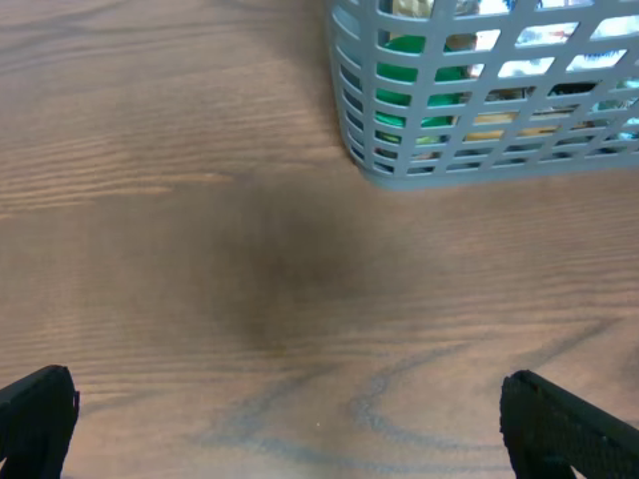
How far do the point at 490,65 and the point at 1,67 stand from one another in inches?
20.82

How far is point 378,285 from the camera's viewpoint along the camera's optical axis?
0.361 meters

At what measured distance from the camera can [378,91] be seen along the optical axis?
10.68 inches

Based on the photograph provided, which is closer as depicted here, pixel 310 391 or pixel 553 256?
pixel 310 391

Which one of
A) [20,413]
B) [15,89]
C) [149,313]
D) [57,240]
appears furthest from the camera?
[15,89]

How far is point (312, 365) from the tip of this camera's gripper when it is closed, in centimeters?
25.1

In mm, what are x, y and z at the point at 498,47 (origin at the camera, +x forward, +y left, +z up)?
(227, -91, 99)

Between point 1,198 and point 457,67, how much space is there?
0.424 metres

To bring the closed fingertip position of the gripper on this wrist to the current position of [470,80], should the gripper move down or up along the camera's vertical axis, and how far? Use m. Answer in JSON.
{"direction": "up", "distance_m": 0.124}

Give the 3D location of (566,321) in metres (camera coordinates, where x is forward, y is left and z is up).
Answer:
(0.348, -0.191, -0.064)

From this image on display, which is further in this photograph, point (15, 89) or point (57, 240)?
point (15, 89)

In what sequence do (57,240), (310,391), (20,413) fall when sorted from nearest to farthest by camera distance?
(20,413) → (310,391) → (57,240)

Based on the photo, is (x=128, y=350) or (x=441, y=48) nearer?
(x=441, y=48)

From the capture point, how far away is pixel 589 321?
0.347 m

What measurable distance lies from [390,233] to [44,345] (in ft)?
1.013

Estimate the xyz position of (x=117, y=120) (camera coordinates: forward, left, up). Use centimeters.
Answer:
(43.8, 21.2, 12.5)

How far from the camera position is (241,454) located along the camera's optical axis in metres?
0.313

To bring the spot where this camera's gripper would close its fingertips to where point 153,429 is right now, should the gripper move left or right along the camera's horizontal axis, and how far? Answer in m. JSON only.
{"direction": "left", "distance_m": 0.119}

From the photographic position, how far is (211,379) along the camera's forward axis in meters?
0.333

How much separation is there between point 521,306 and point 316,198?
0.191 metres

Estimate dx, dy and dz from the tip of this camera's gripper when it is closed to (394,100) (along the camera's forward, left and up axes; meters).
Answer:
(0.185, -0.055, 0.123)

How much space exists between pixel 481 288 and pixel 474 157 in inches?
4.12

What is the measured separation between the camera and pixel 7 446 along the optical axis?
2.80 inches

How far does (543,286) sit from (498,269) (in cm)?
3.6

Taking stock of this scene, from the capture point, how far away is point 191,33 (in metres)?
0.483

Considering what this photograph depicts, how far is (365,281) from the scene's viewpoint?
363mm

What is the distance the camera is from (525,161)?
14.41 inches
